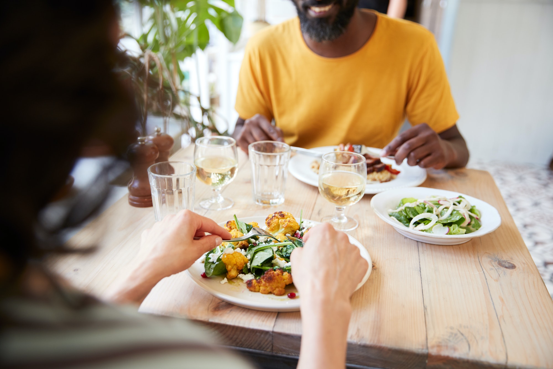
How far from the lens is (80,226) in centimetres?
46

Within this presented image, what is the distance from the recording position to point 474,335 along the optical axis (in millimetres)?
701

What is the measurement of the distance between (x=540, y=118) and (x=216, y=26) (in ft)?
10.7

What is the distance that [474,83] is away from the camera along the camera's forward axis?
13.3 ft

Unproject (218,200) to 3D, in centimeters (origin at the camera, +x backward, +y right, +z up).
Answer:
(-122, -17, -5)

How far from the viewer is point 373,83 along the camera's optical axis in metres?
1.85

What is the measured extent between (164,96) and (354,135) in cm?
87

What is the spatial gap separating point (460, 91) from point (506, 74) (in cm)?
42

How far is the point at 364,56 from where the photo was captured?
72.3 inches

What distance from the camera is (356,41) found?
1866 millimetres

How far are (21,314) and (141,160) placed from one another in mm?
867

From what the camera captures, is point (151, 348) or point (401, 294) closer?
point (151, 348)

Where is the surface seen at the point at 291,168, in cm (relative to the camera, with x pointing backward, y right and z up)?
(-142, 5, 5)

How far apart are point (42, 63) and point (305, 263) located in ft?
1.68

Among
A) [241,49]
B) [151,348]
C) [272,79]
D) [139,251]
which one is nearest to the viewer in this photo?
[151,348]

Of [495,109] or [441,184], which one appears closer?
[441,184]

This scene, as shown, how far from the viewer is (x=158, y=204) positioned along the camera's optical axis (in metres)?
1.07

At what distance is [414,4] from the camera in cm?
378

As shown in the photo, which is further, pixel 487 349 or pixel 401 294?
pixel 401 294

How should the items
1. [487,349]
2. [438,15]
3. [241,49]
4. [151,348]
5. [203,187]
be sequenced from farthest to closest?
[241,49] → [438,15] → [203,187] → [487,349] → [151,348]

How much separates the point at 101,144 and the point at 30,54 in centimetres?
10

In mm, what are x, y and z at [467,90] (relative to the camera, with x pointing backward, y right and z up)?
(-4086, 1864, 911)

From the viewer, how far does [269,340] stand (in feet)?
2.31
